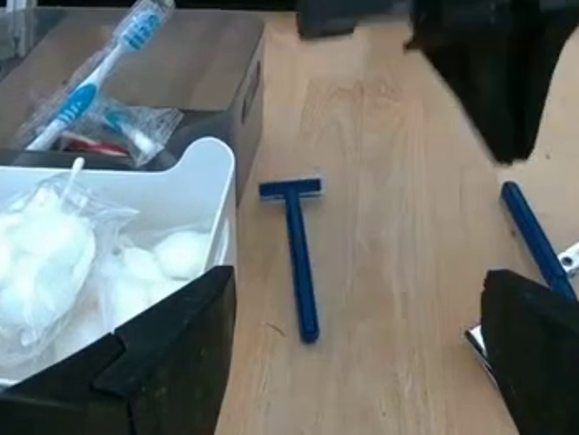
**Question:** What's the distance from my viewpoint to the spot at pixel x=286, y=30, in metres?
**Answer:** About 0.525m

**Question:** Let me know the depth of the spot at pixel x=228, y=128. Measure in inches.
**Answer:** About 11.4in

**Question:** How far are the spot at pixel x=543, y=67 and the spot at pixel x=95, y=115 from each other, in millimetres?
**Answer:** About 249mm

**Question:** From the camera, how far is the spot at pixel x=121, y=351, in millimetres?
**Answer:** About 70mm

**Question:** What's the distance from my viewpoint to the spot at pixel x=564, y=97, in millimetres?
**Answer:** About 418mm

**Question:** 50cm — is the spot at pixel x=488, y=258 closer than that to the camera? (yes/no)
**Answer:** Yes

